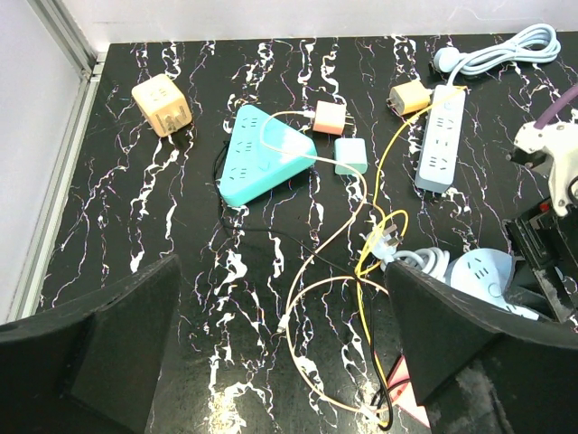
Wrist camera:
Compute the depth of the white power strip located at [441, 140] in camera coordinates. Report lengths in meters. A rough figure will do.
0.48 m.
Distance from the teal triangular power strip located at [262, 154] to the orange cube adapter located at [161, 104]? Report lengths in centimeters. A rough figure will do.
16 cm.
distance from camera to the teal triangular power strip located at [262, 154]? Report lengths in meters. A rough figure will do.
0.46 m.
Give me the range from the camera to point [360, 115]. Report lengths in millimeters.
535 mm.
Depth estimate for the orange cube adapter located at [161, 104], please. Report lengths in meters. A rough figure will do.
0.47 m.
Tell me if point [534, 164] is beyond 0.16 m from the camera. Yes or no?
Yes.
